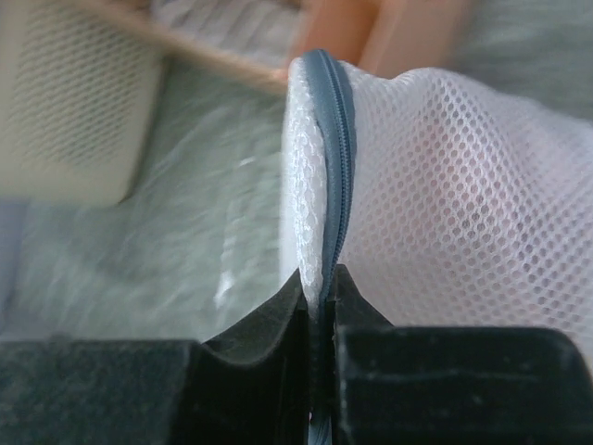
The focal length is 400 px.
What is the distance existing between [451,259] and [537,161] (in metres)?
0.059

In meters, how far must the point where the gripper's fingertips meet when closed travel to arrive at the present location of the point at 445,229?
0.050

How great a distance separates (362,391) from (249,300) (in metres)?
0.372

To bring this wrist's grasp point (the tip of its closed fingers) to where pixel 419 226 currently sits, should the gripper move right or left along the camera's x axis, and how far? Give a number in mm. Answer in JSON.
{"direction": "right", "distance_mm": 37}

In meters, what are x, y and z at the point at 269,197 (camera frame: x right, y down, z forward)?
(-0.025, -0.023, 0.389)

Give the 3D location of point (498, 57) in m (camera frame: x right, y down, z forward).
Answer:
(0.141, -0.116, 0.266)

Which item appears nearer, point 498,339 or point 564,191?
point 498,339

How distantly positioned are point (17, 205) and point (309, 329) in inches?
31.84

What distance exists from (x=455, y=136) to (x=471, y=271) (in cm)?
5.4

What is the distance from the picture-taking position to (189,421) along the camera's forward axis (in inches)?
1.23

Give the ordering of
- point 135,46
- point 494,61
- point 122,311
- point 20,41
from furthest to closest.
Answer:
point 122,311, point 135,46, point 20,41, point 494,61

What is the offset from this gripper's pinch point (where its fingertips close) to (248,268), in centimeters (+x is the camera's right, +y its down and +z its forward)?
(-5.6, 2.7, 25.0)

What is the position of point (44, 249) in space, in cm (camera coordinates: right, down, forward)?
(-39.6, 4.3, 68.1)

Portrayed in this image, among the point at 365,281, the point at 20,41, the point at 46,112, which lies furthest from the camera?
the point at 46,112

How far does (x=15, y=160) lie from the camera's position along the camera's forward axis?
0.430 m

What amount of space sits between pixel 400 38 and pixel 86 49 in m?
0.347

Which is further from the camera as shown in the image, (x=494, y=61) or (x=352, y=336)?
(x=494, y=61)

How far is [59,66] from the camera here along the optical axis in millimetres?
424

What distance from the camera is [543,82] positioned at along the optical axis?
246 mm

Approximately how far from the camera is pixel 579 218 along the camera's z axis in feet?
0.514

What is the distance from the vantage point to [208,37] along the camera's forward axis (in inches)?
14.52

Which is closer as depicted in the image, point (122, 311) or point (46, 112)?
point (46, 112)

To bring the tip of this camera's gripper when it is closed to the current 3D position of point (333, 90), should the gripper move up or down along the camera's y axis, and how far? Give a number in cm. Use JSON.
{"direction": "up", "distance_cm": 5.8}

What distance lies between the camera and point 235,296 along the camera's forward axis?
40.7 cm

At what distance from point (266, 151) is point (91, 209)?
0.333 meters

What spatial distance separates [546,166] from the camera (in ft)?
0.527

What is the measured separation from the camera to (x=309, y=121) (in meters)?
0.116
